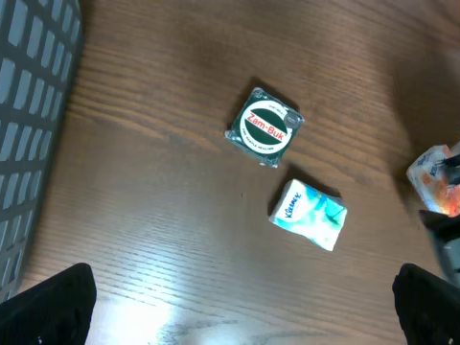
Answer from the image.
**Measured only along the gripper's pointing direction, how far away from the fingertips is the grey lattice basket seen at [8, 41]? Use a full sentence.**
Ignoring sideways offset, the grey lattice basket seen at [8, 41] is ahead of the fingertips along the gripper's axis by 12.2 cm.

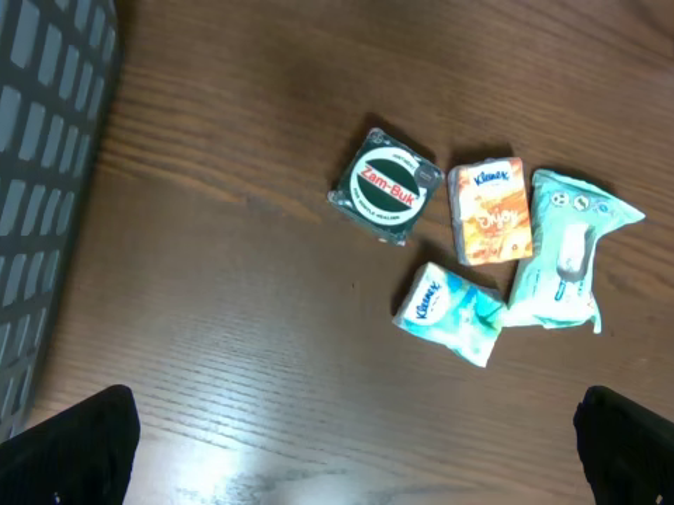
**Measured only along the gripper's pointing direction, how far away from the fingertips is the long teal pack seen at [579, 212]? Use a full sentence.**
Ignoring sideways offset, the long teal pack seen at [579, 212] is ahead of the fingertips along the gripper's axis by 24.3 cm.

